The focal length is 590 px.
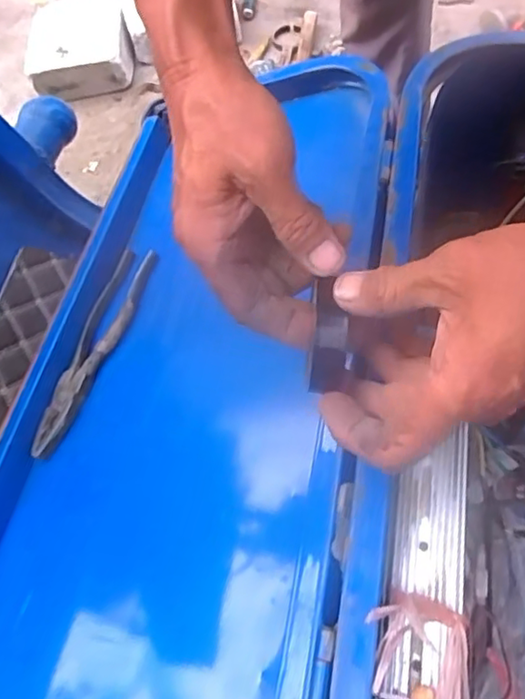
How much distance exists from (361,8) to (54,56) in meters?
0.737

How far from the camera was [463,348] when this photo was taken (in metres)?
0.242

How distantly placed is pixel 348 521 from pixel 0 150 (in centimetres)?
54.1

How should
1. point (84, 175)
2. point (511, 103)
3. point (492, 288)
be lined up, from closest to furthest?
point (492, 288)
point (511, 103)
point (84, 175)

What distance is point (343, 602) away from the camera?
0.342 metres

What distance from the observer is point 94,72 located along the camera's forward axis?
1.149 m

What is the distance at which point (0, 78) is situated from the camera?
1.270 metres

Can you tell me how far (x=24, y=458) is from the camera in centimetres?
54.2

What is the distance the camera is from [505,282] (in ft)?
0.767

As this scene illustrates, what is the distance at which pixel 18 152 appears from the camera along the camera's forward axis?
0.659 m

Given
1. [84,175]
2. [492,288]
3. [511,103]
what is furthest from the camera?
[84,175]

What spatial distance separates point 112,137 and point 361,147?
81.4 cm

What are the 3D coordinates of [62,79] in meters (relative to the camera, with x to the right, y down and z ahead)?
(-0.406, -0.560, 1.153)

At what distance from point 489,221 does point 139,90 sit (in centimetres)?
88.5

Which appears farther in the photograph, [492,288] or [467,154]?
[467,154]

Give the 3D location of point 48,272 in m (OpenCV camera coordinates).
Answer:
(-0.237, -0.099, 0.694)

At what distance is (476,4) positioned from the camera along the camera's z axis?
3.705ft

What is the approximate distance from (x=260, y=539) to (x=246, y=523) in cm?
3.3

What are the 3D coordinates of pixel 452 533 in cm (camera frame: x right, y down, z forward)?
(11.4, 10.0, 36.9)

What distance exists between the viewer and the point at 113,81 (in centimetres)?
117.6

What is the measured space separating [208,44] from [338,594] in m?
0.295
